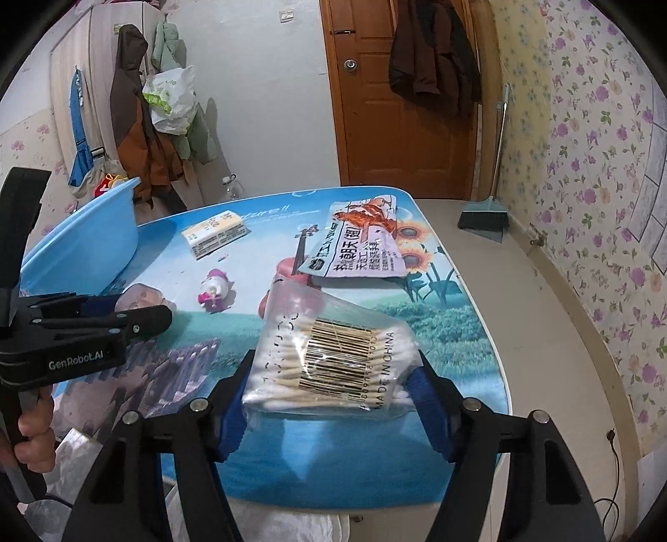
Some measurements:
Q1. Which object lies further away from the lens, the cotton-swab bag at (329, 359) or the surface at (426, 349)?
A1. The surface at (426, 349).

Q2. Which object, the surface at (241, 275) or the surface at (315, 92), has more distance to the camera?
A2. The surface at (315, 92).

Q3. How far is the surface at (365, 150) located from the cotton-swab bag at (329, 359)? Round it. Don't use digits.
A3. One hundred fifty-four centimetres.

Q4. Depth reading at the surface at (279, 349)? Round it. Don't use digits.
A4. Ten centimetres.

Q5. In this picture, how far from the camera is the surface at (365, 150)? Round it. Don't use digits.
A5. One hundred thirty-seven centimetres.

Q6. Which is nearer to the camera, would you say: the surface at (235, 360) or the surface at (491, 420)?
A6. The surface at (491, 420).

